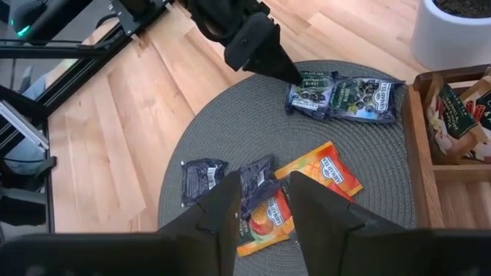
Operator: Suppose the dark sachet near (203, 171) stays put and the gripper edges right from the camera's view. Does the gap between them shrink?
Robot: no
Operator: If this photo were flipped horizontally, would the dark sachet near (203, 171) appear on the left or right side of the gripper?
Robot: right
